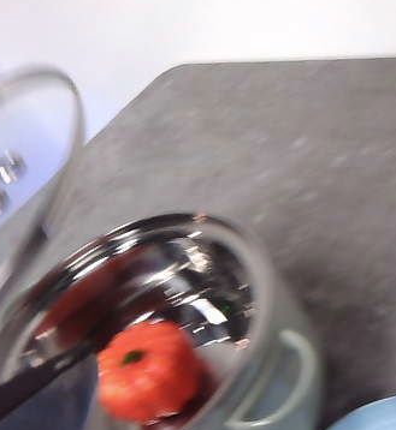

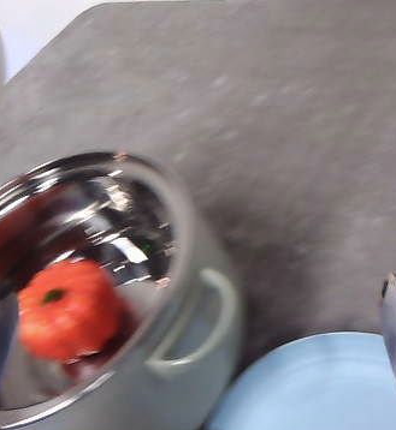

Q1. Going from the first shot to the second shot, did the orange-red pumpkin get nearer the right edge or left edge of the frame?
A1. left edge

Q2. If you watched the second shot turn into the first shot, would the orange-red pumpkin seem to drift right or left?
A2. right

